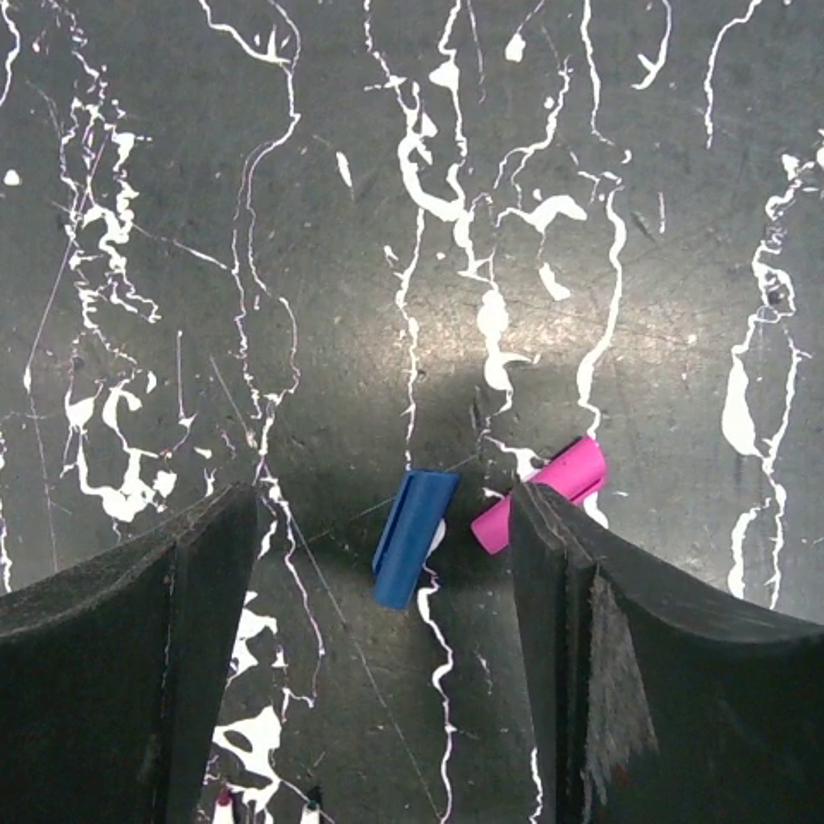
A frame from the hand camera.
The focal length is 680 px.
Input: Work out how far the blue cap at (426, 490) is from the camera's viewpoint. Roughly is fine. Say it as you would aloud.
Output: One hundred eighty-nine millimetres
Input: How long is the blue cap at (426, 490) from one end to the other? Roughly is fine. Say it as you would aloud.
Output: Forty-one millimetres
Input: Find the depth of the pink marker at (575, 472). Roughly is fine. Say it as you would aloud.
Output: One hundred eighty-four millimetres
